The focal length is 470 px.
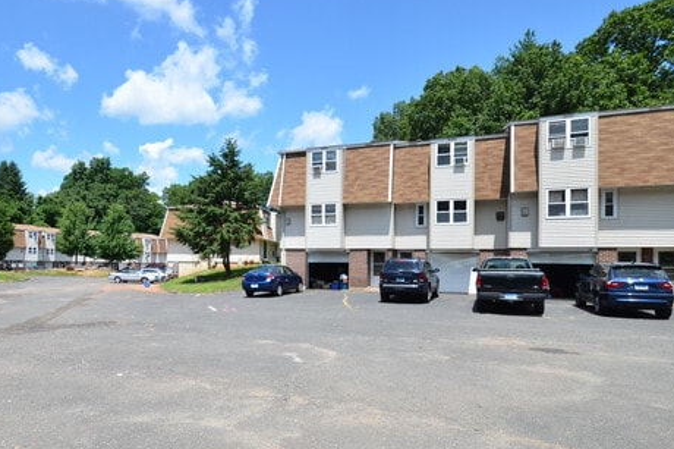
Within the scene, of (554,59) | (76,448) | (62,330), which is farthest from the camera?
(554,59)

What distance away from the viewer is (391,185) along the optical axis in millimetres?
28022

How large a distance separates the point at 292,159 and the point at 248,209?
499cm

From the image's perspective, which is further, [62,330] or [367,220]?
[367,220]

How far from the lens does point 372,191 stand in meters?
28.0

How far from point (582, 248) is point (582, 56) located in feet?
80.4

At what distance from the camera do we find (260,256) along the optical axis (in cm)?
4960

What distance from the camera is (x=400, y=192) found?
27.9 m

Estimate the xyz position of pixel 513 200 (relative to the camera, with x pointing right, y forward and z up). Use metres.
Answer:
(9.15, 25.48, 1.26)

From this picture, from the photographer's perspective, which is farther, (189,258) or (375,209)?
(189,258)

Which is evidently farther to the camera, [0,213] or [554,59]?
[0,213]

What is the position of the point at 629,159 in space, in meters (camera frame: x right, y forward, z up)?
(13.55, 23.14, 3.04)

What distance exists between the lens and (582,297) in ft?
64.2

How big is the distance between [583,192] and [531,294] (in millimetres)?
10002

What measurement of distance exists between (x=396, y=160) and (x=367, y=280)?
7412 millimetres

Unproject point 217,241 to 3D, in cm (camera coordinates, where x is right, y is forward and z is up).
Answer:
(-796, 3077, -112)

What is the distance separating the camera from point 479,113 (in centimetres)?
4338

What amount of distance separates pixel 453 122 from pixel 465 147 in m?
15.3

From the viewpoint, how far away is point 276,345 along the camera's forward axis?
9.98 meters

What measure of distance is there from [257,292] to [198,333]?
43.2ft

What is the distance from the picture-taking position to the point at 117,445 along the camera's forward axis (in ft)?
14.6

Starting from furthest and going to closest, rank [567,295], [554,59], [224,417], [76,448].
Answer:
[554,59] → [567,295] → [224,417] → [76,448]

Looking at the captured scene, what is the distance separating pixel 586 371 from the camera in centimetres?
810
